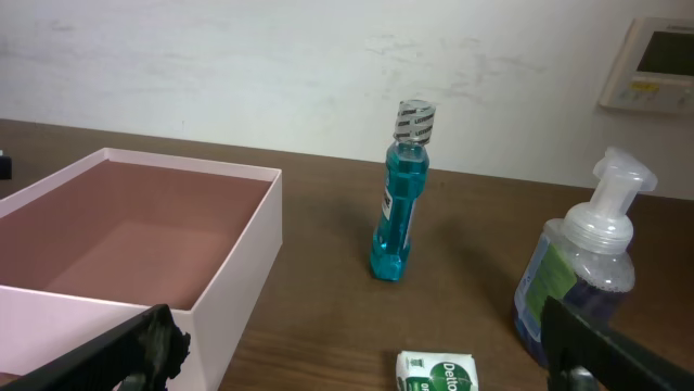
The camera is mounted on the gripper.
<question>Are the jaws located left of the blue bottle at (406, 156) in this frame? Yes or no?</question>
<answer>Yes.</answer>
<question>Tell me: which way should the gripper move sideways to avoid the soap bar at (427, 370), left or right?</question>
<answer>left</answer>
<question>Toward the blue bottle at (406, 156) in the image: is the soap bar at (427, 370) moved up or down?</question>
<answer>up</answer>
